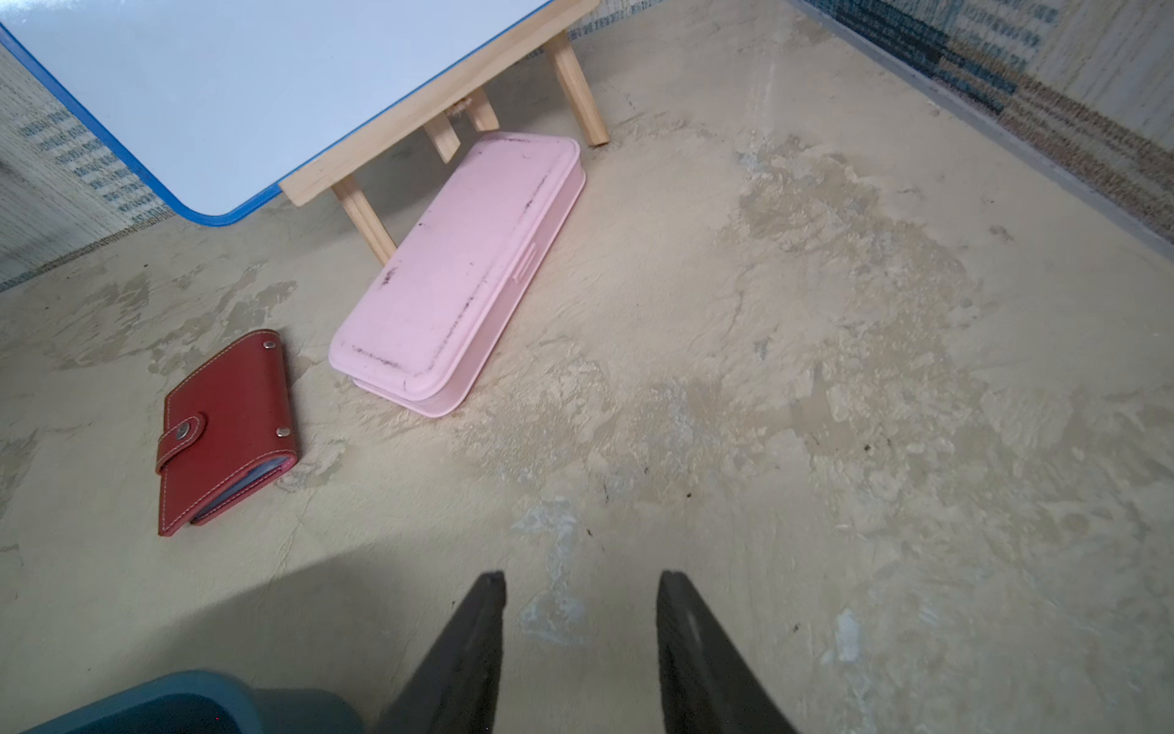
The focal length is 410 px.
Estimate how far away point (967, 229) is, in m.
0.221
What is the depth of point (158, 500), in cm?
26.1
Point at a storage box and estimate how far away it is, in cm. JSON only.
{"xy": [413, 342], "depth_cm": 23.1}
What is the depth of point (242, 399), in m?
0.258
